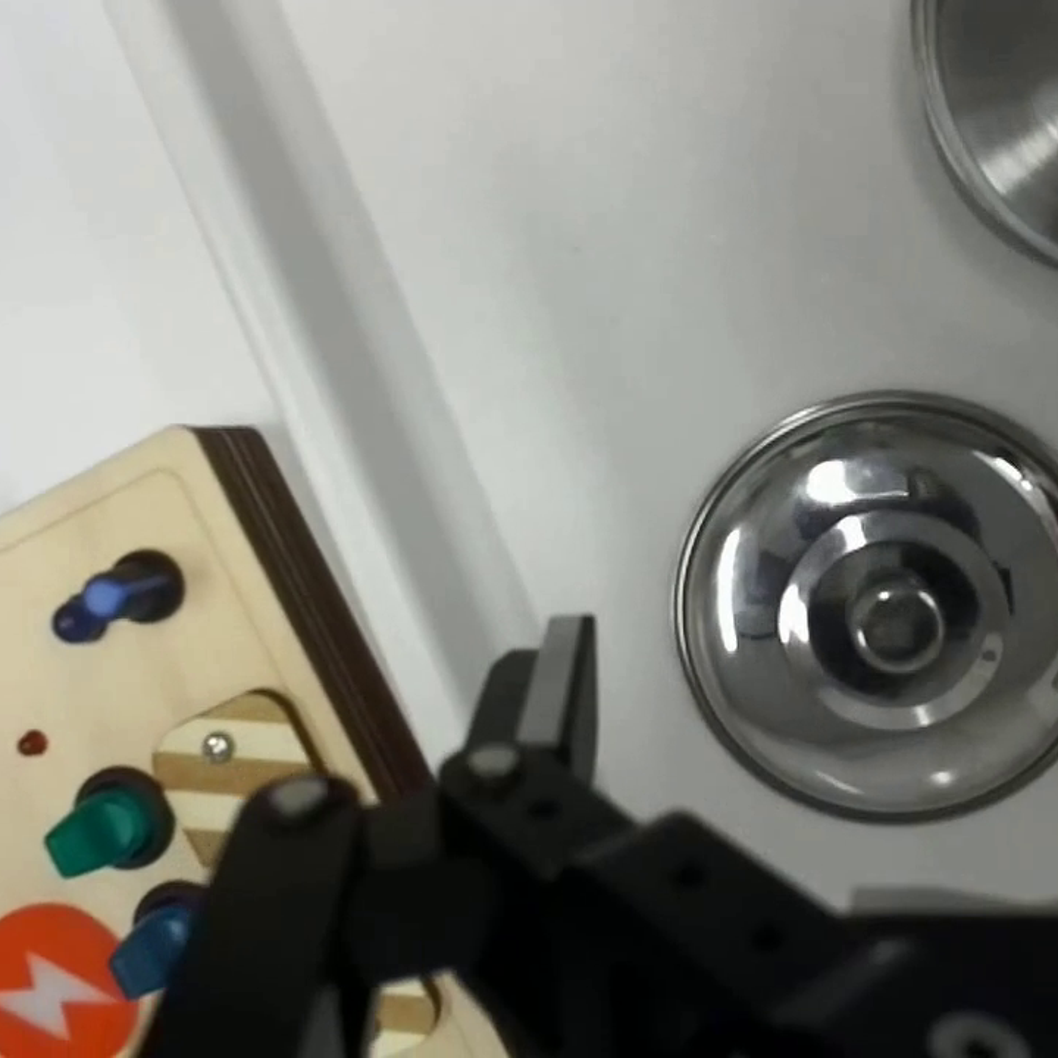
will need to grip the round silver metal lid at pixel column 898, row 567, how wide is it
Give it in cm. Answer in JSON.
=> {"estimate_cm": 9.3}
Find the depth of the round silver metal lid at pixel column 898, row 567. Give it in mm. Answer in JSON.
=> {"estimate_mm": 228}
